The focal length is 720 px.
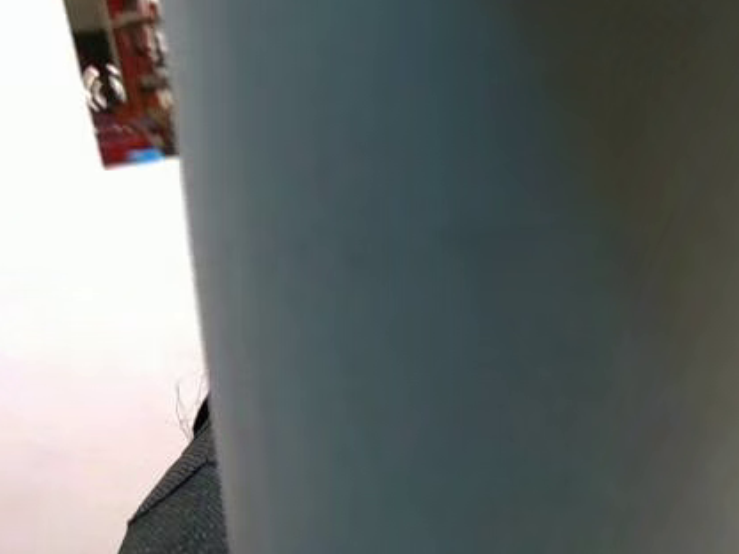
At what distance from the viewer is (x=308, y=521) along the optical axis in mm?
53

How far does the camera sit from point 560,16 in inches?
1.43

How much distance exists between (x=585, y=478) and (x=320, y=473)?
18 mm

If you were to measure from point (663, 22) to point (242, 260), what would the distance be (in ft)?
0.094

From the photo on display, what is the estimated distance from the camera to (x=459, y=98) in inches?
1.50

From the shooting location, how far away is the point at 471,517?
48 mm

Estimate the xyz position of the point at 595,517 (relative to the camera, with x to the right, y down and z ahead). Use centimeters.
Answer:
(1.5, 1.6, 4.8)

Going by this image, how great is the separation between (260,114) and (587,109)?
0.019m

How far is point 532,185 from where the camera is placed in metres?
0.039

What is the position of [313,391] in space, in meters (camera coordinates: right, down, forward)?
(-0.004, 0.008, 0.048)

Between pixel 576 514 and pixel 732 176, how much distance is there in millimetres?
24

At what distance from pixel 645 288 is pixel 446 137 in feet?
0.047

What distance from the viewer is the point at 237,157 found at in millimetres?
44

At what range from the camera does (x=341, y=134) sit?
4.0 cm

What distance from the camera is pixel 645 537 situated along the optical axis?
1.92 inches

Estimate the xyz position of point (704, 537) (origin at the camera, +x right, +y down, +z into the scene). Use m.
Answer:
(0.023, 0.018, 0.050)

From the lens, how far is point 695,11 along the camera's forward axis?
3.6 cm
